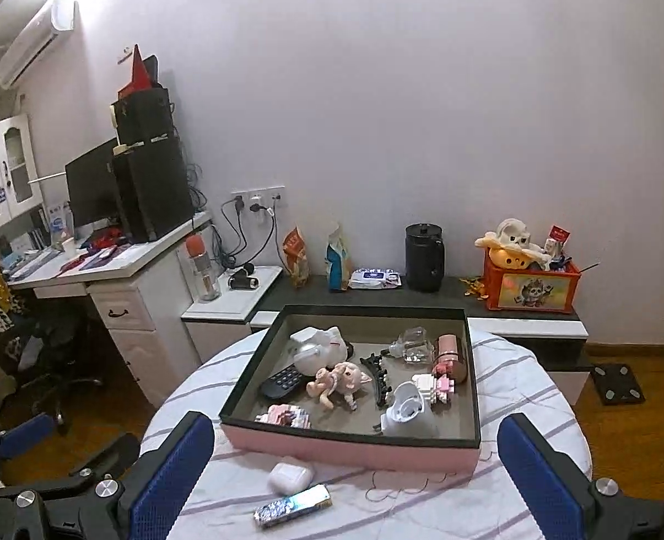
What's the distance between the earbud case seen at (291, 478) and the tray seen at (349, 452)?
Approximately 6.7 centimeters.
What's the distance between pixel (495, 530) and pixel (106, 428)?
Approximately 169.7 centimeters.
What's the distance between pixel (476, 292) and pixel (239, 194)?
Approximately 100.7 centimeters.
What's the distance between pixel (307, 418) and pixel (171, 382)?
Approximately 108.7 centimeters.
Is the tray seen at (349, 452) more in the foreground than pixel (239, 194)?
Yes.
